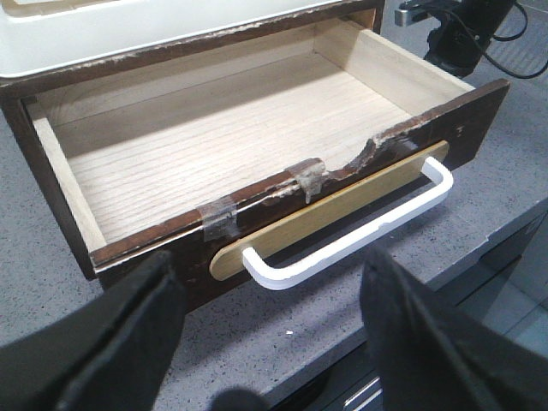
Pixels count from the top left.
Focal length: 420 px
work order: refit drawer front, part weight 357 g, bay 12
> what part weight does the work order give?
357 g
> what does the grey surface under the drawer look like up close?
it's grey with fine speckles all over.
> Camera-to-tan backing plate at column 342, row 201 range? A rough figure will do.
275 mm
> Looking at this photo, what's the depth of the surface at column 73, row 62? A rough figure will do.
292 mm
> Pick the nearer of the drawer at column 258, row 154 and the white bar handle at column 363, row 233.
the white bar handle
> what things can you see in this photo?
a wooden drawer with a white handle on a tan strip, a speckled grey surface, a black device with a cable, and dark blurry gripper fingers.
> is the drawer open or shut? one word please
open
